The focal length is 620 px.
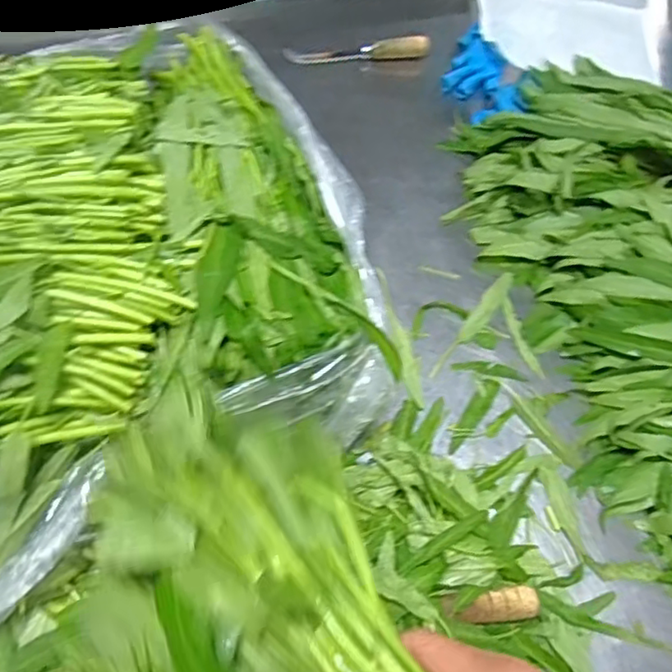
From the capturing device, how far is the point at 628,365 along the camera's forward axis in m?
0.621

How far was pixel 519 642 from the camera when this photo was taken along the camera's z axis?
0.490m

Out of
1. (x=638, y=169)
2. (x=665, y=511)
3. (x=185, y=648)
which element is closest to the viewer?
(x=185, y=648)

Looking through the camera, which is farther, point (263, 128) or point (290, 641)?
point (263, 128)

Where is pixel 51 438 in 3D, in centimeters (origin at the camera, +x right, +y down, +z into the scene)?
(-19.3, 6.9, 42.2)

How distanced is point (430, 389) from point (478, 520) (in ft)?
0.460

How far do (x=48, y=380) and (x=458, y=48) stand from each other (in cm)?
75.7

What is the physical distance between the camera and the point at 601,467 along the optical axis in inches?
23.22

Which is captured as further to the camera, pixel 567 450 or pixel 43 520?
pixel 567 450

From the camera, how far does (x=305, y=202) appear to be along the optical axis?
1.713 ft

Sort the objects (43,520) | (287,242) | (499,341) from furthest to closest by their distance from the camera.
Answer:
1. (499,341)
2. (287,242)
3. (43,520)

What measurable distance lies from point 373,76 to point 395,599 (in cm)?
69.9

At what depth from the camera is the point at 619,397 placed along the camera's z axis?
0.603 metres

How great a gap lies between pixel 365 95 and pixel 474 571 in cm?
63.7

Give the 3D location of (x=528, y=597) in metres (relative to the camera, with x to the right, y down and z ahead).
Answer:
(0.154, 0.210, 0.499)

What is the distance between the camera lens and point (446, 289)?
27.13 inches

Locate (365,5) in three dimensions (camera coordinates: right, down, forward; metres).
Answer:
(0.051, -0.559, 1.052)

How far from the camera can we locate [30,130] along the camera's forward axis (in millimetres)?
489

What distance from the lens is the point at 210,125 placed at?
0.527 meters

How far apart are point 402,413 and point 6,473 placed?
0.341 meters

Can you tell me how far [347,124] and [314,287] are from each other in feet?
1.386

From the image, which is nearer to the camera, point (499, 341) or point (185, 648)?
point (185, 648)

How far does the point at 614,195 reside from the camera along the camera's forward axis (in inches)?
27.27
